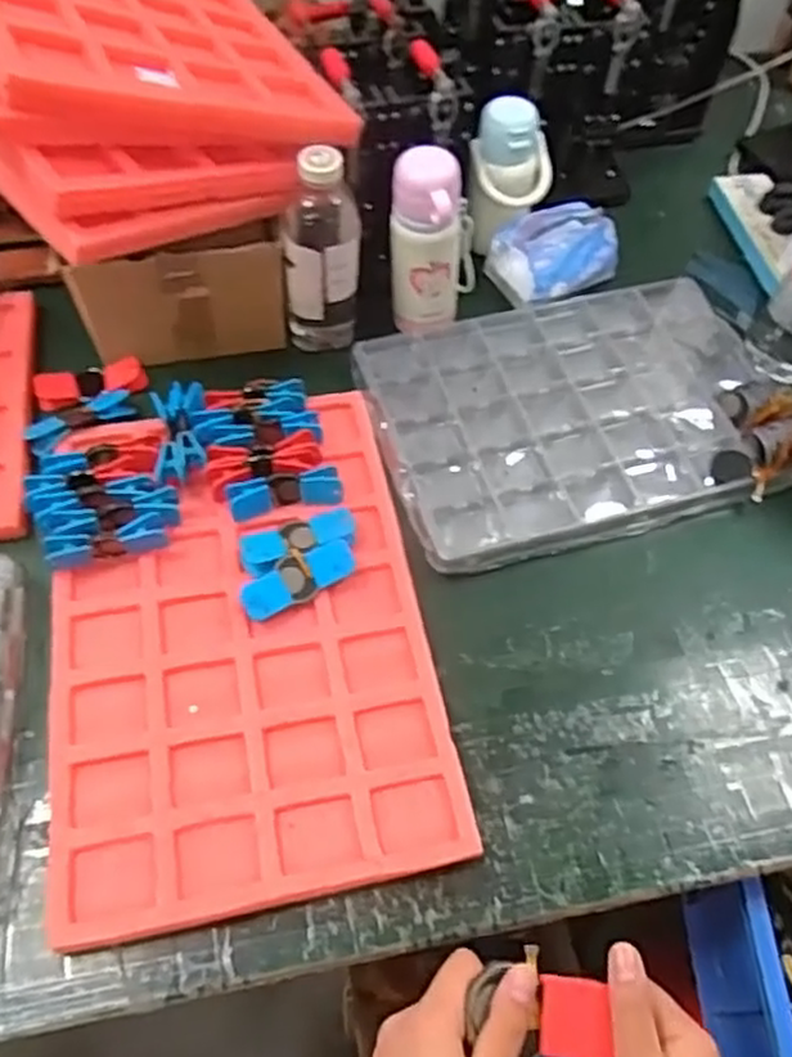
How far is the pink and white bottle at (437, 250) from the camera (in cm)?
88.7
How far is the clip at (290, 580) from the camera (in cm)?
75.8
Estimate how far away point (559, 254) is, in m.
0.99
